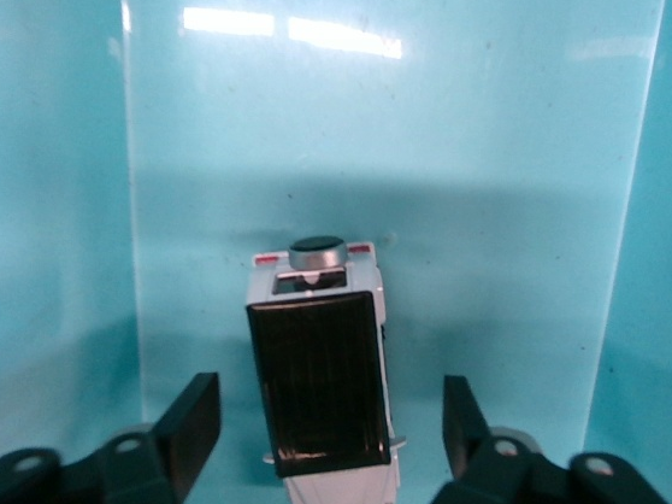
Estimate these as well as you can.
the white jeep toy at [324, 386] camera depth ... 6.3 in
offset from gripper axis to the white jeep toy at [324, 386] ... left 0.1 in and up 0.2 in
